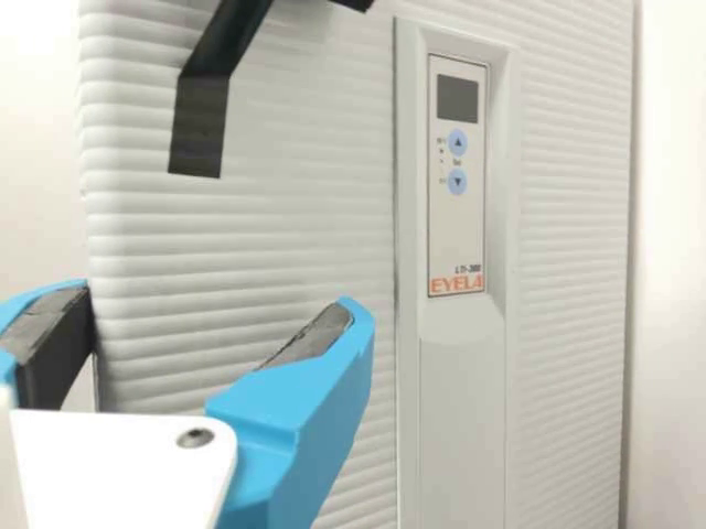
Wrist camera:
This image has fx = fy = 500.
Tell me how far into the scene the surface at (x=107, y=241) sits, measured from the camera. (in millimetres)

approximately 100 mm

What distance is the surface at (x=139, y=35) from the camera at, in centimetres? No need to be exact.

approximately 10 cm

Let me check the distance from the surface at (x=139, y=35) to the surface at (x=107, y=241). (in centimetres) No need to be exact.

approximately 4 cm

